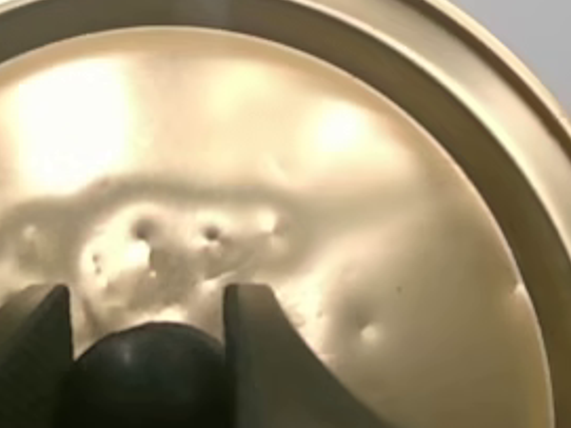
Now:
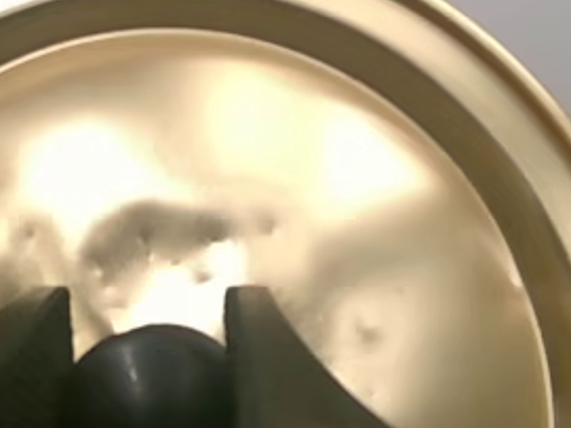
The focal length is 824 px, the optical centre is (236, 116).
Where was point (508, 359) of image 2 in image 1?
moved
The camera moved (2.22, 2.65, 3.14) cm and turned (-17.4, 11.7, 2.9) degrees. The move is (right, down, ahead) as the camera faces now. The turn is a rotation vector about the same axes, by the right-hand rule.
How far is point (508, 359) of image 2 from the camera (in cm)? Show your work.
In image 1: it moved, so can't triangulate
Depth ≈ 14.1 cm
